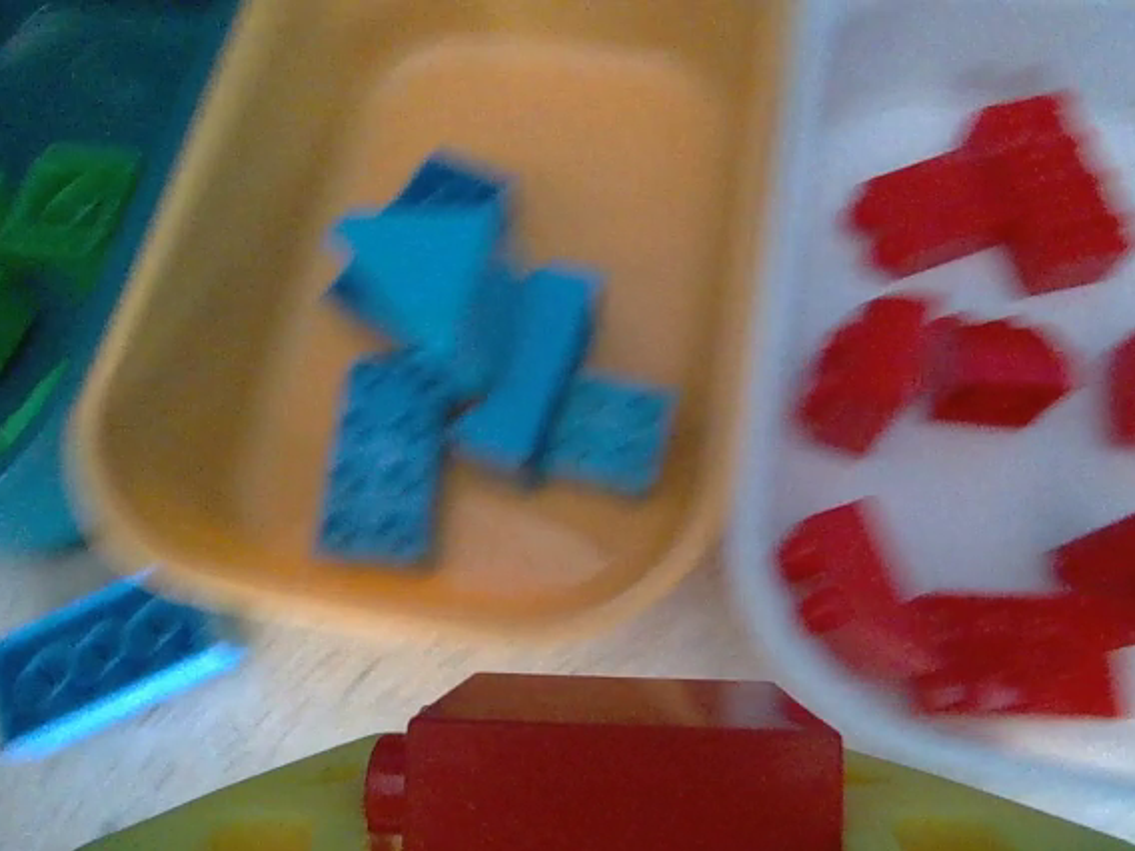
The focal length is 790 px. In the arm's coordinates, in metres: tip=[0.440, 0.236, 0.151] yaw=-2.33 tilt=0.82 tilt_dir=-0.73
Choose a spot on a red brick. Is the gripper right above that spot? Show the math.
Red brick: at (624, 802)
Going straight down, the gripper lands at: (598, 777)
Error right in the picture ≈ 0.003 m
Error up in the picture ≈ -0.002 m
Picture right, in the arm's axes = (cos(yaw), sin(yaw)) = (cos(-2.33), sin(-2.33)) = (-0.688, -0.725)
Picture up, in the arm's axes = (-sin(yaw), cos(yaw)) = (0.725, -0.688)
Move = error right * picture right + error up * picture up = 0.003 * (-0.688, -0.725) + (-0.002) * (0.725, -0.688) = (-0.004, -0.001) m
Target = tip + move = (0.440, 0.236) + (-0.004, -0.001) = (0.436, 0.235) m
Length of the move = sqrt((-0.004)^2 + (-0.001)^2) = 0.004 m
Lined up (within 0.02 m)? 0.004 < 0.02, so yes
